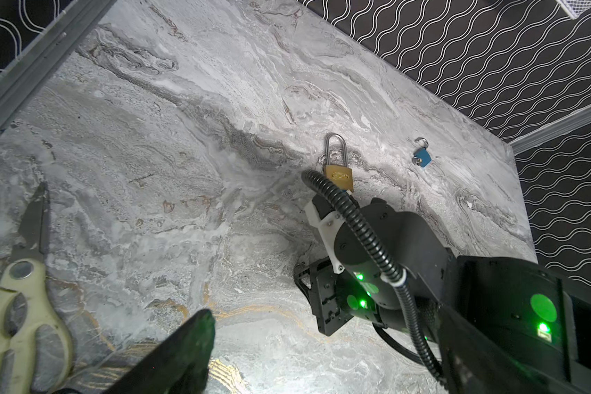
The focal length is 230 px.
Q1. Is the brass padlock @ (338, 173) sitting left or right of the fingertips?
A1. Right, no doubt.

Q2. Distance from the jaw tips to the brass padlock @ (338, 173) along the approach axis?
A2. Looks like 33.6 cm.

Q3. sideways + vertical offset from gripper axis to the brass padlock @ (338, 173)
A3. It's 2.6 cm right and 8.0 cm down in the gripper's frame.

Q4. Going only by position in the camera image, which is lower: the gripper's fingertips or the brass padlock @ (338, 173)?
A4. In the camera image, the gripper's fingertips appear lower than the brass padlock @ (338, 173).

